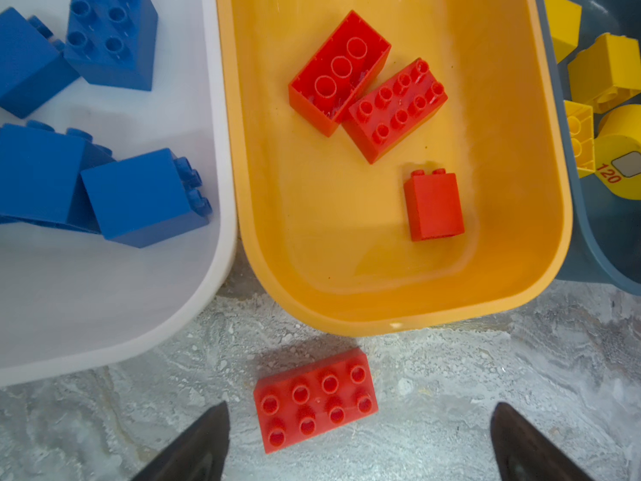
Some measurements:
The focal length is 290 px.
Input: how far left right up down to get on the yellow-orange tub at pixel (397, 322)
(Unit: cm)
Output: right: 1.7 centimetres, up: 0.7 centimetres
Input: How far ahead of the fingertips is the yellow-orange tub at pixel (397, 322), measured along the gripper's pointing direction? (Unit: cm)
Output: about 3.8 centimetres
